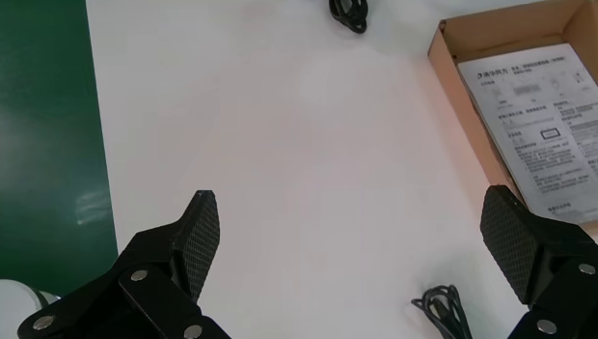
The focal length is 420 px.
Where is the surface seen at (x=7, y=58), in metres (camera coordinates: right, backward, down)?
(-0.443, -0.665, -0.169)

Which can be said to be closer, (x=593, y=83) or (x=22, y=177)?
(x=593, y=83)

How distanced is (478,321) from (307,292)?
147 mm

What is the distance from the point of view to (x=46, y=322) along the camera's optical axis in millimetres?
90

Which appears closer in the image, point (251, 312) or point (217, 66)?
point (251, 312)

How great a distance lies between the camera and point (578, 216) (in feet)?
1.263

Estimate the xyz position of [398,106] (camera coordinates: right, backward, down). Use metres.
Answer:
(0.107, -0.445, -0.067)

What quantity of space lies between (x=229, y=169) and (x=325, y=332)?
17.4 cm

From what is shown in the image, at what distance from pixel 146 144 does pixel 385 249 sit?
251 millimetres

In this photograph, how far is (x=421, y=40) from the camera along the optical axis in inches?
19.28

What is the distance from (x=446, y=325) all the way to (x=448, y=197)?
0.405ft

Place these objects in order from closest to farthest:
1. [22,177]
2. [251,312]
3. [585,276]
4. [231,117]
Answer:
[585,276] < [251,312] < [231,117] < [22,177]

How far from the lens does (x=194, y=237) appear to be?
0.123 m

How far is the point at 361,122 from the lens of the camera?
435 mm

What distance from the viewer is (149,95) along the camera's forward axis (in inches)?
17.68

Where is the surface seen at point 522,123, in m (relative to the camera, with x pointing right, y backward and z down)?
(0.237, -0.433, -0.049)

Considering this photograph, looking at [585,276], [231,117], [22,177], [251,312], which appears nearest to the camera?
[585,276]

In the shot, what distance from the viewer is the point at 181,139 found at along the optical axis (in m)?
0.423

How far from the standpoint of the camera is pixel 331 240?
1.233 feet

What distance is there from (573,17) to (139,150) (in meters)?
0.499

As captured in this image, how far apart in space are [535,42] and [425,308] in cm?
34.7

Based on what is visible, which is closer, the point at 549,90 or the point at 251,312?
the point at 251,312

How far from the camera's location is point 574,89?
0.453 meters
